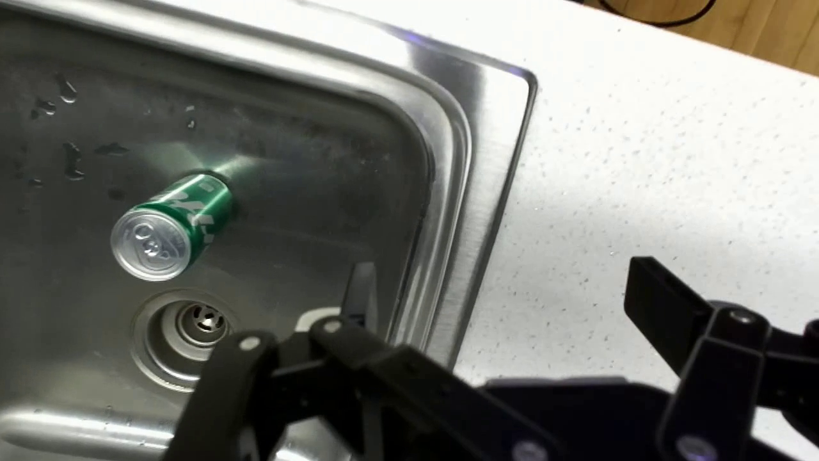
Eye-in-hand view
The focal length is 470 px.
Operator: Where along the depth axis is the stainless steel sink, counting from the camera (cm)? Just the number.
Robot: 41
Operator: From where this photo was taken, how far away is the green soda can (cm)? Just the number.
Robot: 33
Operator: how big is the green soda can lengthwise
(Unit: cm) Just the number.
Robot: 11
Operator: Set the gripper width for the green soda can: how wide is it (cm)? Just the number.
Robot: 6
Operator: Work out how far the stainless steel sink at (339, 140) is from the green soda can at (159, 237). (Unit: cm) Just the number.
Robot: 17
